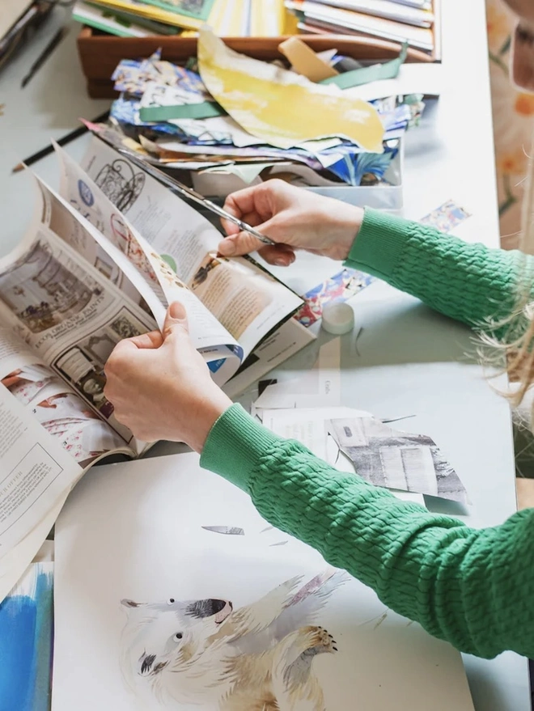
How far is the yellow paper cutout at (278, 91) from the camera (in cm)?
103.3
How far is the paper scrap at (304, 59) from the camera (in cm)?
107.5
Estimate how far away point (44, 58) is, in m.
1.241
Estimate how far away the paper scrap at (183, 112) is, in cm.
101.8
